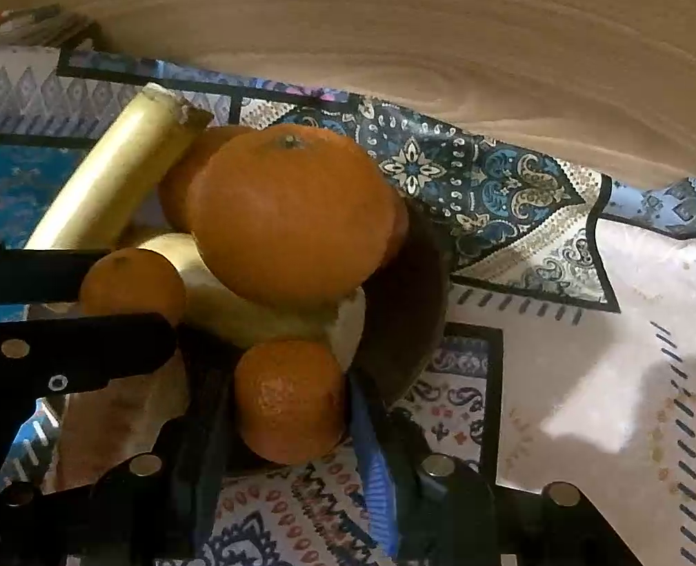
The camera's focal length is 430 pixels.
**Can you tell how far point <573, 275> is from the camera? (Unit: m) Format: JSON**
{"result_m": 0.216}

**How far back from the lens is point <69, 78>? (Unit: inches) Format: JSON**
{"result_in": 7.8}

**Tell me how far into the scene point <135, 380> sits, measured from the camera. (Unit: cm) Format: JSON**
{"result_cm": 11.9}

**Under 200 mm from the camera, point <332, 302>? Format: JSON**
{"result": true}

